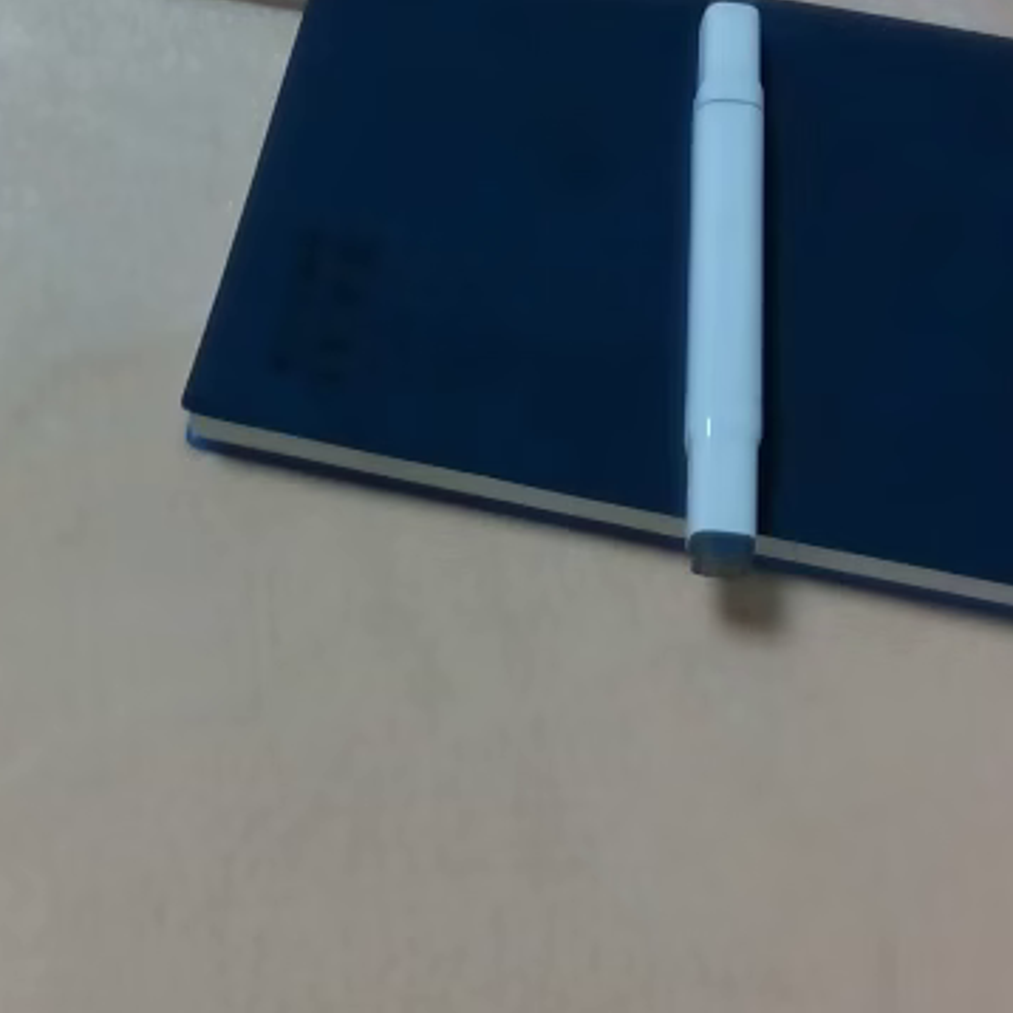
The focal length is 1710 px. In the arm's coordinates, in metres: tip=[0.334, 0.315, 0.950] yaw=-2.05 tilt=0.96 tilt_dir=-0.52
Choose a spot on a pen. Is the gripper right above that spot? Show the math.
Pen: at (728, 100)
Where the gripper would land: below the image
Offset right in the image ≈ 0.106 m
Offset up in the image ≈ 0.223 m
Image right, in the arm's axes = (cos(yaw), sin(yaw)) = (cos(-2.05), sin(-2.05)) = (-0.461, -0.887)
Image up, in the arm's axes = (-sin(yaw), cos(yaw)) = (0.887, -0.461)
Move = offset right × image right + offset up × image up = 0.106 × (-0.461, -0.887) + 0.223 × (0.887, -0.461) = (0.149, -0.197) m
Goal = tip + move = (0.334, 0.315) + (0.149, -0.197) = (0.483, 0.118) m
Length of the move = √(0.149² + (-0.197)²) = 0.247 m
Lined up (within 0.02 m)? 0.247 ≥ 0.02, so no
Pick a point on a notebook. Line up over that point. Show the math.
Notebook: at (451, 312)
Where the gripper would land: below the image
Offset right in the image ≈ 0.040 m
Offset up in the image ≈ 0.172 m
Image right, in the arm's axes = (cos(yaw), sin(yaw)) = (cos(-2.05), sin(-2.05)) = (-0.461, -0.887)
Image up, in the arm's axes = (-sin(yaw), cos(yaw)) = (0.887, -0.461)
Move = offset right × image right + offset up × image up = 0.040 × (-0.461, -0.887) + 0.172 × (0.887, -0.461) = (0.134, -0.115) m
Goal = tip + move = (0.334, 0.315) + (0.134, -0.115) = (0.468, 0.200) m
Length of the move = √(0.134² + (-0.115)²) = 0.177 m
Lined up already (within 0.02 m)? 0.177 ≥ 0.02, so no
